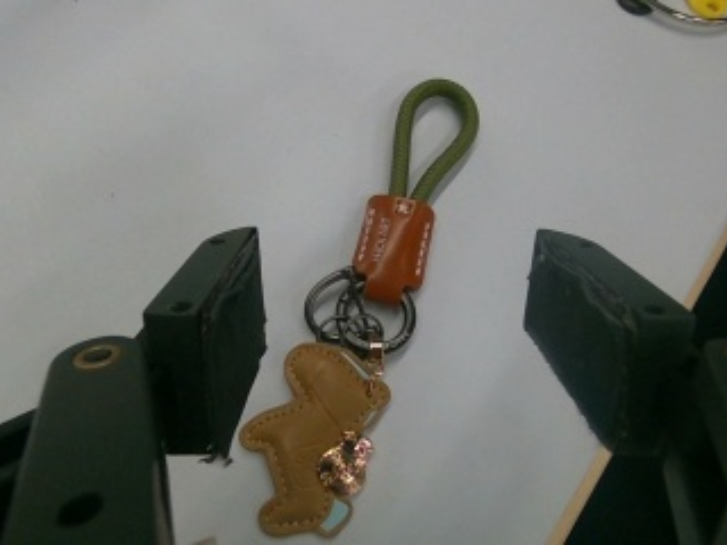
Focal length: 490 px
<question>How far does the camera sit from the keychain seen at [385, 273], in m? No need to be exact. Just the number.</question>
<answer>0.17</answer>
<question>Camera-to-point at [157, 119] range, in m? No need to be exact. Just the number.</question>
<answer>0.19</answer>
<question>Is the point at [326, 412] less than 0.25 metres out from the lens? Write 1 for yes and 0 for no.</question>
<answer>1</answer>
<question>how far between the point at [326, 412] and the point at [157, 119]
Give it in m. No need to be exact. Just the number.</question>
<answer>0.13</answer>
